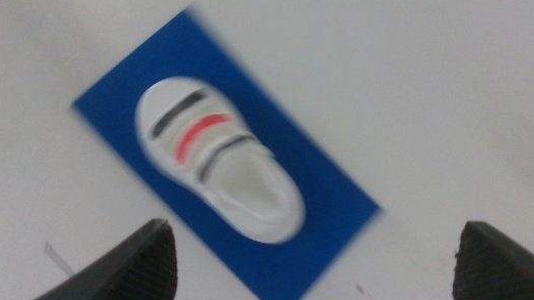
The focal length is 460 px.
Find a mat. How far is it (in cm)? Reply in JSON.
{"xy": [313, 191], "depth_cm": 30.4}
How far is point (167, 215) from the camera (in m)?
0.289
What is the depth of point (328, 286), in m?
0.296
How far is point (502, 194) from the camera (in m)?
0.322
